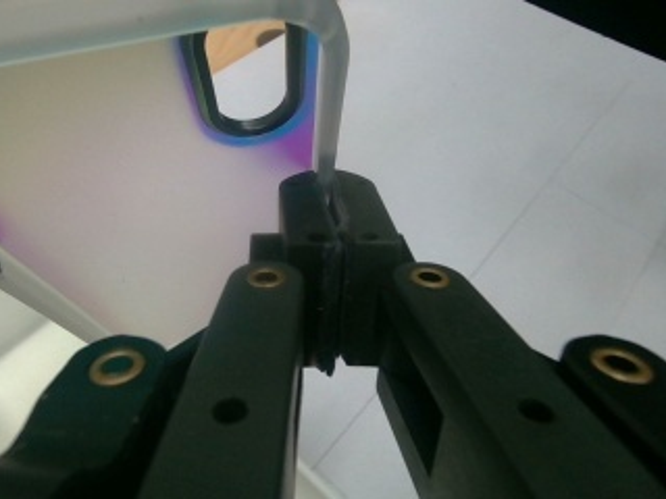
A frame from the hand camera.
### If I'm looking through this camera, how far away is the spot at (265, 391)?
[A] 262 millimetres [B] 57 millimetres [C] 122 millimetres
[B]

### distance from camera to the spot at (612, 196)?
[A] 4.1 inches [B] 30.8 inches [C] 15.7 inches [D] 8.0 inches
[C]

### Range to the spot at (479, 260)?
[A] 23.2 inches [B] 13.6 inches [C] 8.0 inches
[B]

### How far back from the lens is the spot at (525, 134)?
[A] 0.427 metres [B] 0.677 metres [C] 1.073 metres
[A]

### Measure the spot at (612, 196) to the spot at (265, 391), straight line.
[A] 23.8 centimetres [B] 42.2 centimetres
[B]

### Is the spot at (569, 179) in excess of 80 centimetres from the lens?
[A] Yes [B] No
[B]

